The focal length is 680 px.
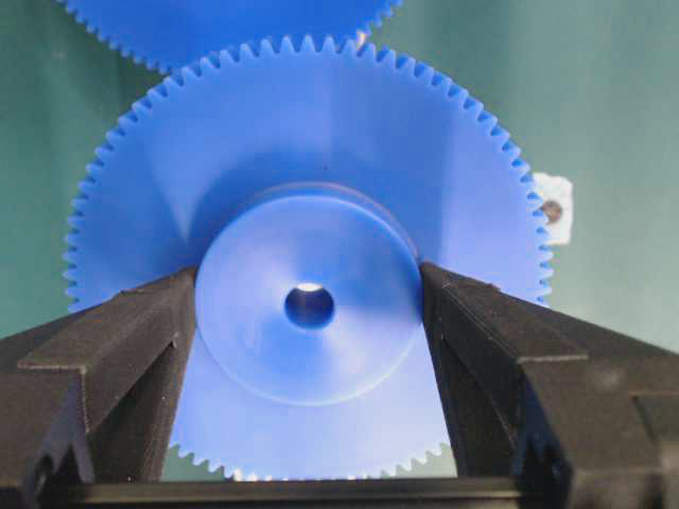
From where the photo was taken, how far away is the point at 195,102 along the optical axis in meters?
0.157

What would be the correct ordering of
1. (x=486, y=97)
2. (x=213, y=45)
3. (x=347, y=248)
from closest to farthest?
1. (x=347, y=248)
2. (x=213, y=45)
3. (x=486, y=97)

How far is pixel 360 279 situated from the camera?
0.519ft

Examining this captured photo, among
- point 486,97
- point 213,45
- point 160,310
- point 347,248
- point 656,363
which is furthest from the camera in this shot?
point 486,97

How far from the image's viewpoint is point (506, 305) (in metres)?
0.125

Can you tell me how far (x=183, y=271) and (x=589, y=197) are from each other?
20.5 cm

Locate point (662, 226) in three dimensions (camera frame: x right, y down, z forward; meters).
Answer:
(0.148, -0.010, 0.296)

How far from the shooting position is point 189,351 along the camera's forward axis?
156mm

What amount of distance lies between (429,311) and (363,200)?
1.17 inches

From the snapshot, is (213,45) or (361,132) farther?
(213,45)

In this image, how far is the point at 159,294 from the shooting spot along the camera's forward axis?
136 mm

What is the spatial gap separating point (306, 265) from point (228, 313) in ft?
0.072

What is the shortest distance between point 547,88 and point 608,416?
8.77 inches

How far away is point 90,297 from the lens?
172 millimetres

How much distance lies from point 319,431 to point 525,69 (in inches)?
7.15

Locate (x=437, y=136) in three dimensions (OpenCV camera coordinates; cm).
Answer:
(2.6, -2.7, 15.9)

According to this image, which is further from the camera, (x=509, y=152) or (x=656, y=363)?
(x=509, y=152)

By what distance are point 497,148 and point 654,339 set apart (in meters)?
0.199

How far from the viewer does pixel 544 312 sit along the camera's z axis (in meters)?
0.122

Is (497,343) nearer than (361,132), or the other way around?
(497,343)

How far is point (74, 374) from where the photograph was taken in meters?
0.096

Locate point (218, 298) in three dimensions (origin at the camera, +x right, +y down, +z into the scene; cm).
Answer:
(-2.6, 1.1, 15.9)

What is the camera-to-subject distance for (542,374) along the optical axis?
94 mm
